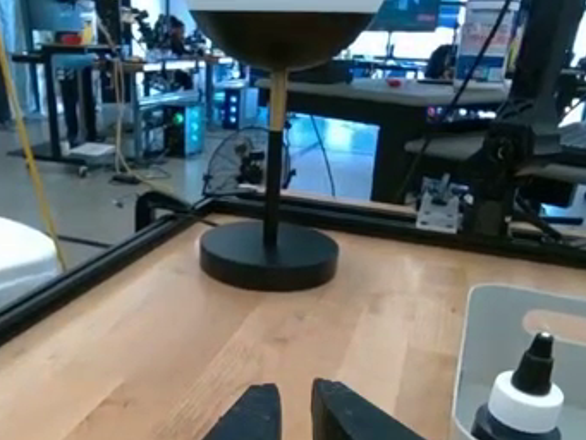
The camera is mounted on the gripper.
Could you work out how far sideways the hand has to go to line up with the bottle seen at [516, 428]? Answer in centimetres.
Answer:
10.6 cm right.
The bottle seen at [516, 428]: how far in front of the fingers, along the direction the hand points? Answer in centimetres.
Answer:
Approximately 10.5 cm.
